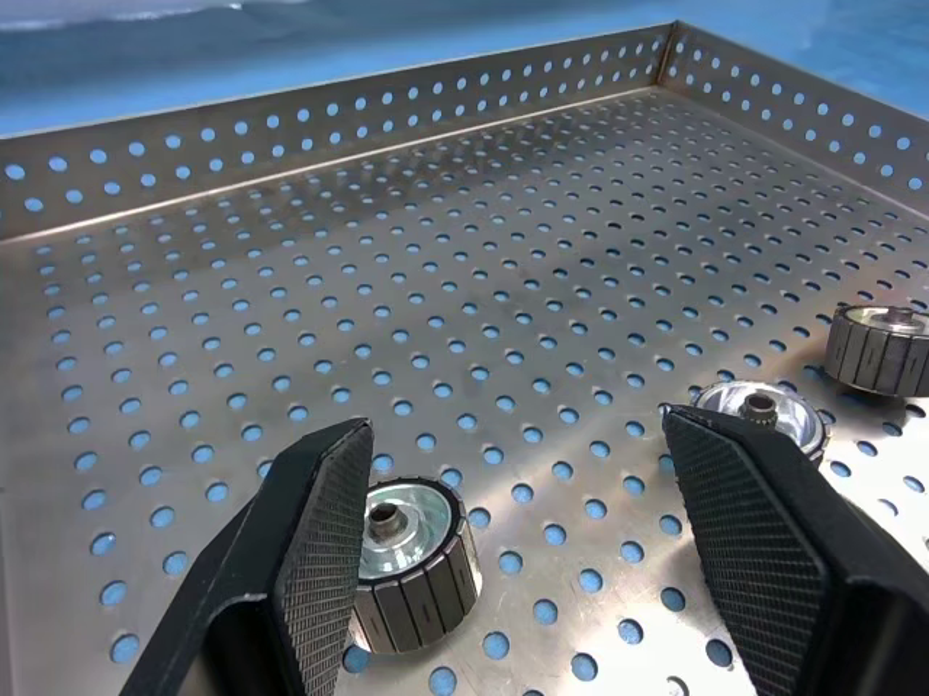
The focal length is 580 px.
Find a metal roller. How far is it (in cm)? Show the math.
Pixel: (417, 572)
Edge pixels: (409, 649), (432, 480)
Apparent size = √((432 − 409)² + (649 − 480)²) = 171 px
True size ≈ 4.1 cm
Distance from the camera = focal length × true size ÷ apparent size = 580 × 4.1 ÷ 171 = 13.9 cm
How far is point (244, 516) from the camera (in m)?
0.073
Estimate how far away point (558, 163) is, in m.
0.335
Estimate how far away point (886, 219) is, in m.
0.306
